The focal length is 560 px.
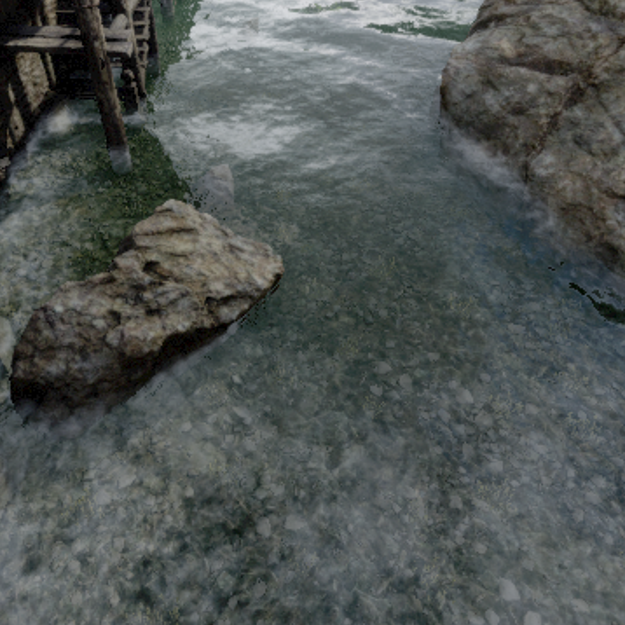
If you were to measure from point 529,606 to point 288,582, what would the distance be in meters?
2.52

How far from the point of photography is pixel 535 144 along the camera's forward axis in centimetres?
1068

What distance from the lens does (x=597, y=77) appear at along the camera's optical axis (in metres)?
10.2

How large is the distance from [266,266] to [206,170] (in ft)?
12.5

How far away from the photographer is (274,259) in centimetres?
835

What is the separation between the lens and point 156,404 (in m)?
7.89

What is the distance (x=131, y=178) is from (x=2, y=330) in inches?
183

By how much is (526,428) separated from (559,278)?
3.15 metres

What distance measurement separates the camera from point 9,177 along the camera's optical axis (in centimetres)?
1049

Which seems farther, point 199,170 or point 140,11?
point 140,11

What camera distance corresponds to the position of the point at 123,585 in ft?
21.1

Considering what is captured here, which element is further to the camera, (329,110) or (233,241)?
(329,110)

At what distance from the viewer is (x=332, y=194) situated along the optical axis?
11.5 m

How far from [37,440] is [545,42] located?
38.1 feet

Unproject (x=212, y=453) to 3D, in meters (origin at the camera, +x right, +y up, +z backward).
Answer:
(-1.35, -1.76, -7.54)

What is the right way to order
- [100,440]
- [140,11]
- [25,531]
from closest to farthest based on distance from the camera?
[25,531]
[100,440]
[140,11]

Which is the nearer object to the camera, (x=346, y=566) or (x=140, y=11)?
(x=346, y=566)

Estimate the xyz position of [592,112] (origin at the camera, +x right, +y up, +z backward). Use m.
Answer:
(4.94, 3.64, -10.21)

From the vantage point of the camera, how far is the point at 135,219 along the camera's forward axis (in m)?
10.5

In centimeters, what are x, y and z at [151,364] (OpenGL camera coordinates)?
(-210, -62, -716)

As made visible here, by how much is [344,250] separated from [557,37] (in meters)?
6.14

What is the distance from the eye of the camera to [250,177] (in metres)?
11.7

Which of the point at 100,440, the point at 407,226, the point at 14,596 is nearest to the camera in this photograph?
the point at 14,596
